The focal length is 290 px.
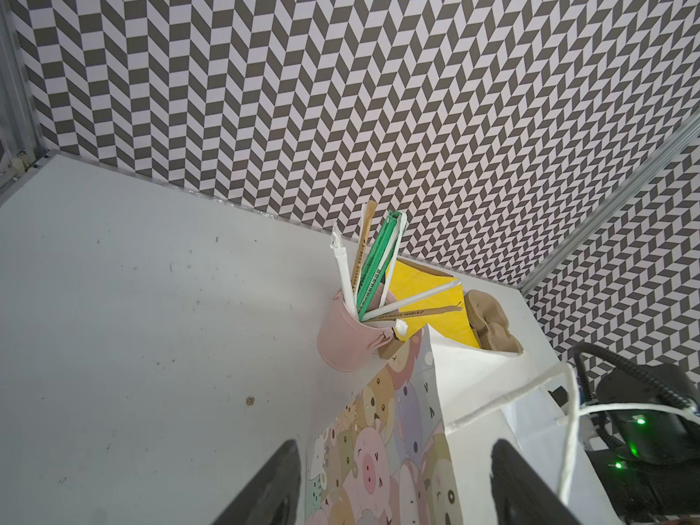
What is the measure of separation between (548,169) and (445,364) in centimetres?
70.4

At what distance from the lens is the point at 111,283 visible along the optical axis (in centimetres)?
43.7

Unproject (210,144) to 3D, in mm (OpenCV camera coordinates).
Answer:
(-243, -194, 589)

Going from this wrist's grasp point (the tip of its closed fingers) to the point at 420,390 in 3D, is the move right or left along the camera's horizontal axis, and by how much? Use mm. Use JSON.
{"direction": "right", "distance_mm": 36}

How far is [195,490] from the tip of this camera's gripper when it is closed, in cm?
32.2

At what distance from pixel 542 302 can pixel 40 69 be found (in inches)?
47.36

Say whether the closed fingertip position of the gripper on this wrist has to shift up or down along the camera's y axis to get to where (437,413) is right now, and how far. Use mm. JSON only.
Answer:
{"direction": "down", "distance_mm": 28}

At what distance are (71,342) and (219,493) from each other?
1.356 ft

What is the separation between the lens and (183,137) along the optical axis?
58.0 centimetres

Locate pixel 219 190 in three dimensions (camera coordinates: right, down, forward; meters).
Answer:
(-0.252, -0.130, 0.644)

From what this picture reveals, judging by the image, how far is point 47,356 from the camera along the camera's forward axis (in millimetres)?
355

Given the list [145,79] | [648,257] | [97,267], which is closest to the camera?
[97,267]

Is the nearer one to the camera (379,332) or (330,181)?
(379,332)

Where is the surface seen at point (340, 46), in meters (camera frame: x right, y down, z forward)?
(-0.008, -0.321, 0.508)

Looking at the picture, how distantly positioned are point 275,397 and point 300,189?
40.6 cm

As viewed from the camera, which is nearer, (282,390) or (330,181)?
(282,390)

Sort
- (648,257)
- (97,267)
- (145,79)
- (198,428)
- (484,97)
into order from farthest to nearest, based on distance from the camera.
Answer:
(648,257), (484,97), (145,79), (97,267), (198,428)

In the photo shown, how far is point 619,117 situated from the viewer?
0.613 metres

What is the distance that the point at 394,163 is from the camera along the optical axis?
63.8cm

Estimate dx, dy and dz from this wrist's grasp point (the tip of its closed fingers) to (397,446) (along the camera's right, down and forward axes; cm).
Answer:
(2.2, 6.6, 11.0)

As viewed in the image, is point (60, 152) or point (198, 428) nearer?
point (198, 428)

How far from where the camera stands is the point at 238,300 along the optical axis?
0.486m

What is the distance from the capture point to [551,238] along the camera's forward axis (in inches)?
32.42

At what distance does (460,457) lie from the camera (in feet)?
0.588

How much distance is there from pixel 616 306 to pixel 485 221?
41.4cm

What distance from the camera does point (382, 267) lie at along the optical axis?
451mm

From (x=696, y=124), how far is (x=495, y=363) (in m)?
0.899
